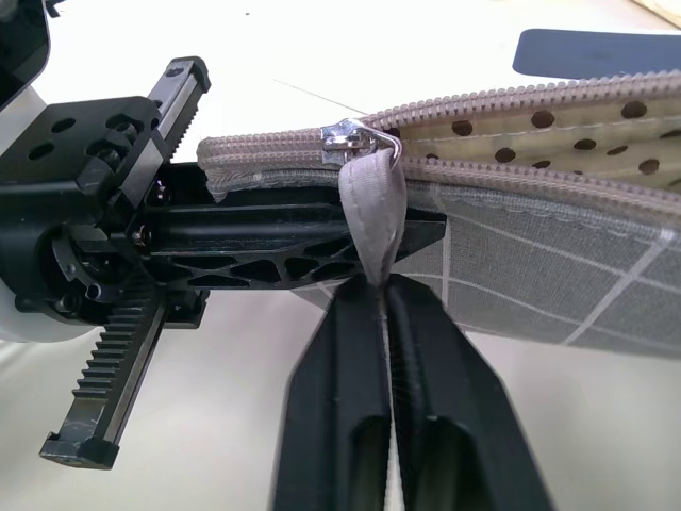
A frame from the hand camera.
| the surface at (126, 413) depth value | 9.9 cm |
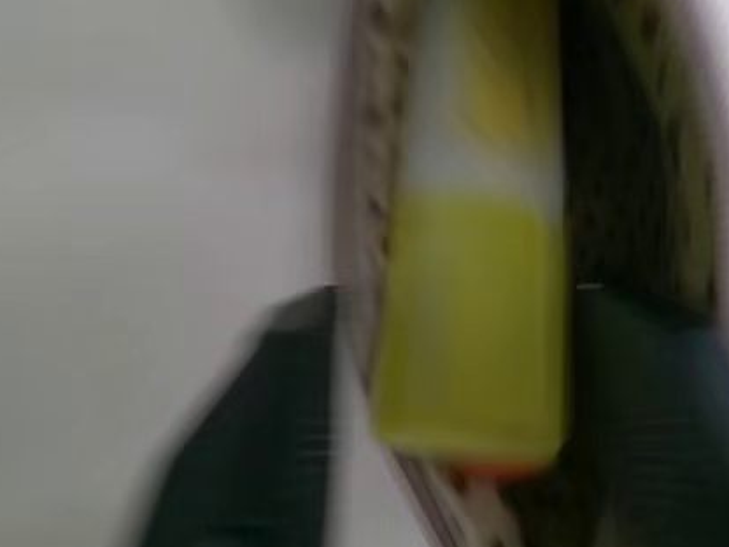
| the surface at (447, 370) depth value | 9.6 cm |
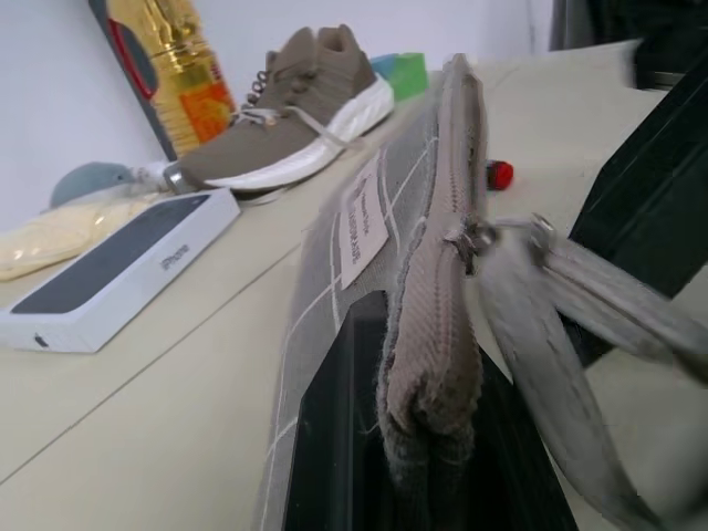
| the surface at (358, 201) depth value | 14.3 cm |
